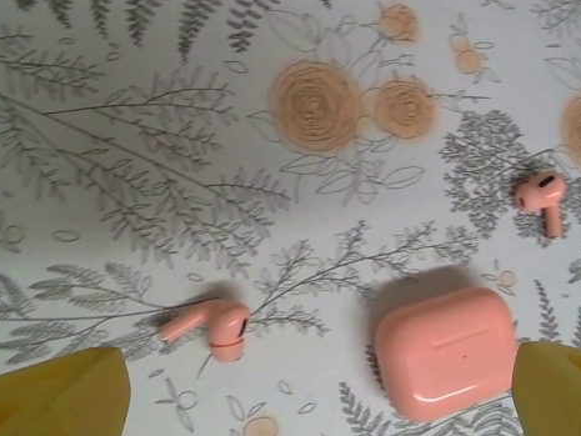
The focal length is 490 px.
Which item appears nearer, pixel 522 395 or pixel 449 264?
pixel 522 395

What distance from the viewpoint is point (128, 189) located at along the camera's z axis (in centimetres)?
18.2

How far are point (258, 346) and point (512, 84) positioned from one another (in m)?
0.169

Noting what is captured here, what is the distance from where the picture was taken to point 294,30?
0.201 meters

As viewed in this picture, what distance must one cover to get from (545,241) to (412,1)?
129 mm

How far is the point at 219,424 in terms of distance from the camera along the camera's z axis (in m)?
0.185

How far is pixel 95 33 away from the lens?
0.182 metres

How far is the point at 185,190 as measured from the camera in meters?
0.187

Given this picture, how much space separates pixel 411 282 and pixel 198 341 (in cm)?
9.1

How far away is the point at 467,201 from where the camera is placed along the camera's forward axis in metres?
0.217

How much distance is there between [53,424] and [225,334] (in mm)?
102

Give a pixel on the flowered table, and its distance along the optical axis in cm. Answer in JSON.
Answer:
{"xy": [98, 38], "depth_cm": 18.2}

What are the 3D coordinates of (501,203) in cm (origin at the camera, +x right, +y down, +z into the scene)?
(9.8, -0.7, 22.1)

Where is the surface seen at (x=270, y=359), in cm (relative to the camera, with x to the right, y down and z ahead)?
(-0.7, 5.4, 19.1)

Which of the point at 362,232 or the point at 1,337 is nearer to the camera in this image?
the point at 1,337

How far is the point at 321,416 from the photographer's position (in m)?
0.195

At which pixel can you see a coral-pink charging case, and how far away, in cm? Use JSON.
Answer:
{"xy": [445, 351], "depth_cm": 18.7}

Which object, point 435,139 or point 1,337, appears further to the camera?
point 435,139

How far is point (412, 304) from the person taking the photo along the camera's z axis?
0.197m
